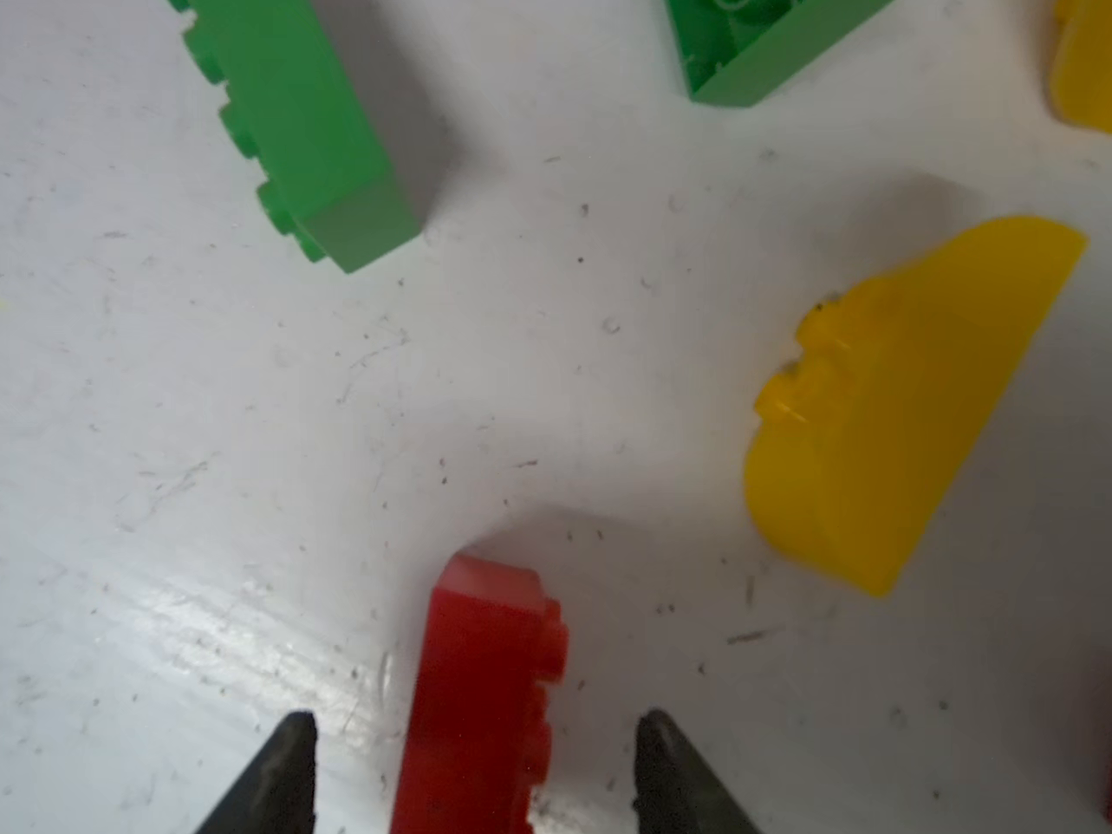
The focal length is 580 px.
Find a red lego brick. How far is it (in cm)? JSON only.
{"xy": [495, 635], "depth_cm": 9.3}
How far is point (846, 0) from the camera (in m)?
0.10
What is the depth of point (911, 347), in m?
0.09
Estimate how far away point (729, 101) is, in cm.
12.3
